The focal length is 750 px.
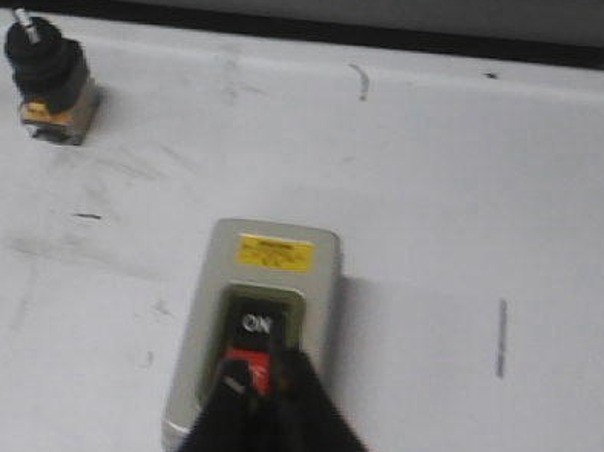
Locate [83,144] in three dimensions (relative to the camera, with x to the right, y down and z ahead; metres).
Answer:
(-0.116, -0.043, 0.395)

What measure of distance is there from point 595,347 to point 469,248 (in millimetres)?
68

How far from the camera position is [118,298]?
0.351 m

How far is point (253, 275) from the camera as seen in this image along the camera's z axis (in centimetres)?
30.0

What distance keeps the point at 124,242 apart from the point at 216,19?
0.154 metres

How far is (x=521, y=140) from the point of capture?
40.0 cm

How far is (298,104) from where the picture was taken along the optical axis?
41.0cm

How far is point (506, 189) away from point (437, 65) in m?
0.086

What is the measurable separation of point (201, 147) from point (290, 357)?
0.298 metres

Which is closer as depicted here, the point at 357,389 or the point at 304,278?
the point at 304,278

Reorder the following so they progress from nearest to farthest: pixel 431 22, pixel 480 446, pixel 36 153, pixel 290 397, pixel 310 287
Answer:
pixel 290 397, pixel 310 287, pixel 480 446, pixel 36 153, pixel 431 22

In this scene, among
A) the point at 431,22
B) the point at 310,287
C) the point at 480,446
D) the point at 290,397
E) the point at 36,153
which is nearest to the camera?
the point at 290,397

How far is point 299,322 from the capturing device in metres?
0.291

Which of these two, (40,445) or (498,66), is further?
(498,66)

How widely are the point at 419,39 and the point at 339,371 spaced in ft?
0.670

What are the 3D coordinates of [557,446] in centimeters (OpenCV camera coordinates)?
(10.4, 9.0, 32.1)

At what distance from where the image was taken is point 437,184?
15.17 inches

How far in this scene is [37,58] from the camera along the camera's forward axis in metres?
0.348

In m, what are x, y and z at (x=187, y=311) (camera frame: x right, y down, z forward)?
(-0.053, 0.040, 0.348)

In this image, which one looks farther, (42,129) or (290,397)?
(42,129)

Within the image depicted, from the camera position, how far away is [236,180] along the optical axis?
38.5 cm

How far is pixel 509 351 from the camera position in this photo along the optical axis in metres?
0.342

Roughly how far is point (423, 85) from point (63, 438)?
0.844 ft
